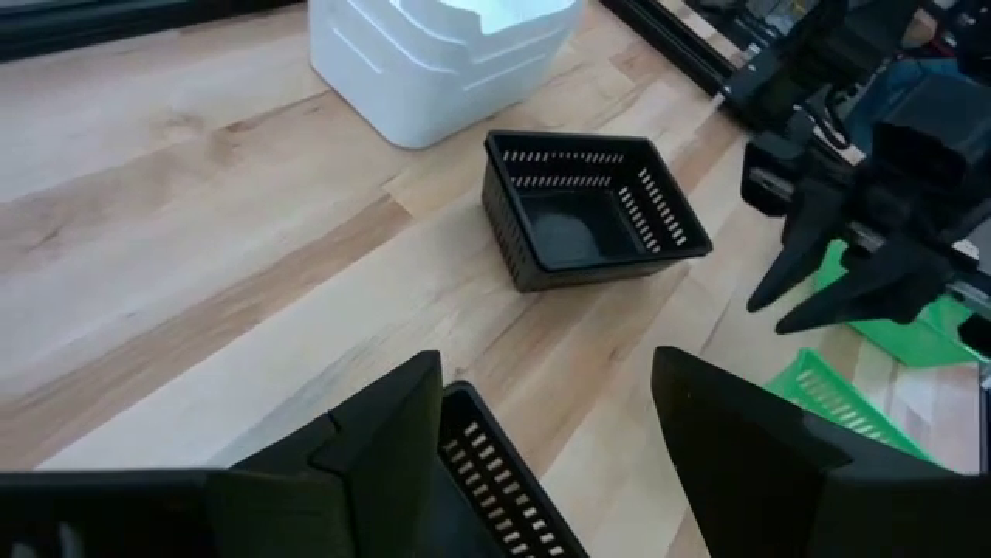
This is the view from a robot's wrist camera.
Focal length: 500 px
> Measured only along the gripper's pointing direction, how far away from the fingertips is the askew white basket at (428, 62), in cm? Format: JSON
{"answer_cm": 25.5}
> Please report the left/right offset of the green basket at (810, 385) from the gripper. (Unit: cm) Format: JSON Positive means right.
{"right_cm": 22.4}
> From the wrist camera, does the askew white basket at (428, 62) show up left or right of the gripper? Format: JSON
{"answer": "left"}
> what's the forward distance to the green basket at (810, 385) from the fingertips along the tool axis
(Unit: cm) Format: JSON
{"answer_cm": 23.2}
